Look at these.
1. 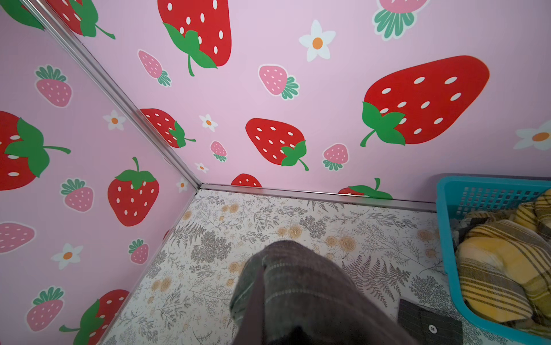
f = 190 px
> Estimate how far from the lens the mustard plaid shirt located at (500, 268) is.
About 29.6 centimetres
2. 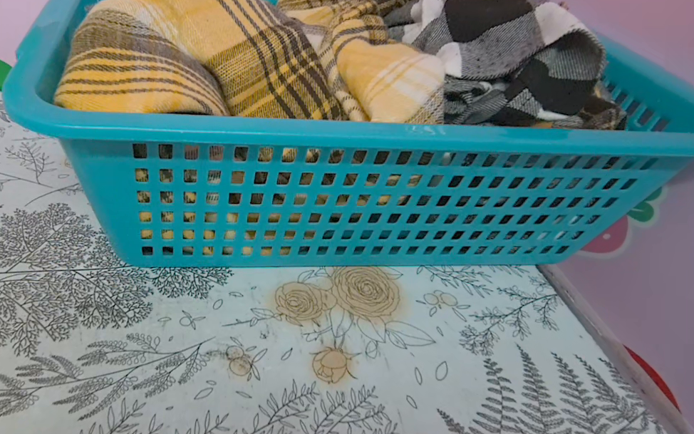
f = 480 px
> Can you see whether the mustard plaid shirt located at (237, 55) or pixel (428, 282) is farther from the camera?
Pixel (428, 282)
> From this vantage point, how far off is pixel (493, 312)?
About 30.6 centimetres
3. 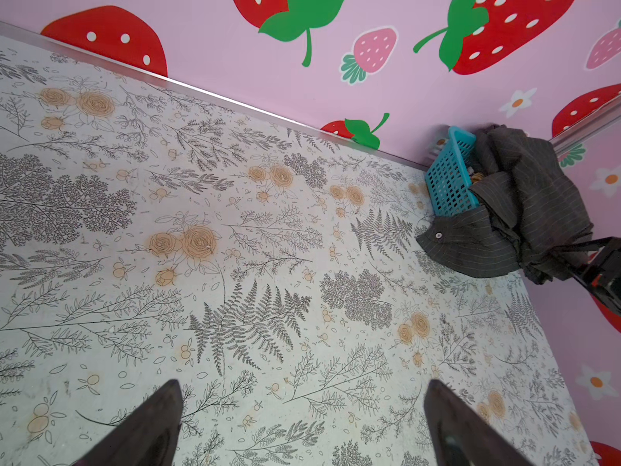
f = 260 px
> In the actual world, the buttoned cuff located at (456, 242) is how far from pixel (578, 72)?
About 38.0 centimetres
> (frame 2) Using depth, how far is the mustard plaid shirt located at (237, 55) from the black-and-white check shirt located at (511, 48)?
About 14.1 centimetres
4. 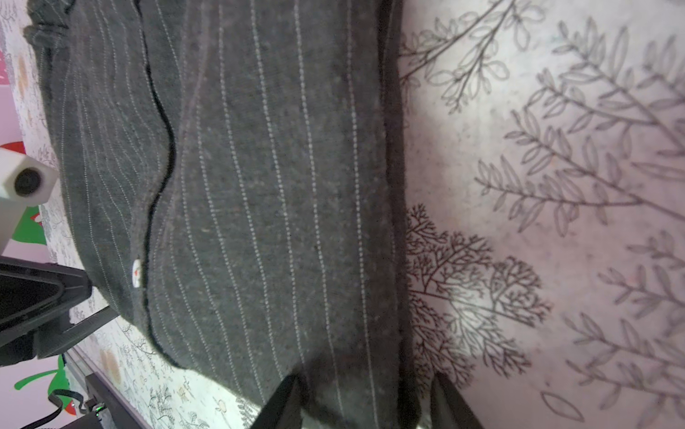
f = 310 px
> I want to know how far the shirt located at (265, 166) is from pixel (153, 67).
About 7.3 centimetres
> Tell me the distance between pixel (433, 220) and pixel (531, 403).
About 5.3 centimetres
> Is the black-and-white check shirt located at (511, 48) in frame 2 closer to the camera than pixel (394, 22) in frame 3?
Yes
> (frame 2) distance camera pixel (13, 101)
About 16.9 centimetres
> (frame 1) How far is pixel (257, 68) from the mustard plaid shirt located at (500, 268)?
About 53.6 centimetres
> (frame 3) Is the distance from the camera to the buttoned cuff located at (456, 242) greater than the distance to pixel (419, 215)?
No
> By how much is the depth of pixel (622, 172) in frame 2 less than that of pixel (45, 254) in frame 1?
23.1 centimetres
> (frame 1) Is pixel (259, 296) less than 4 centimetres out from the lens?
No
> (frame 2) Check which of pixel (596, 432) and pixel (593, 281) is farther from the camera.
Pixel (593, 281)
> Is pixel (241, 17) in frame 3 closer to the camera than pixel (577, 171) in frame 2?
No
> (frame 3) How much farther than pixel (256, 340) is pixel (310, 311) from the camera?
About 4.7 centimetres
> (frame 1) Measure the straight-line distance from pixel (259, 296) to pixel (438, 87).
About 43.1 centimetres
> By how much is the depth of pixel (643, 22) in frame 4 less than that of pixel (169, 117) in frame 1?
60.3 centimetres
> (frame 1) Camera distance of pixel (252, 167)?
About 69.5 centimetres
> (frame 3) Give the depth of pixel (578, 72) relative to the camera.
About 51.3 centimetres
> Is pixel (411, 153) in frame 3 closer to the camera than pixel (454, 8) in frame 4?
No
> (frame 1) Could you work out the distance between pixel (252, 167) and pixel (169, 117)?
About 32.5 centimetres
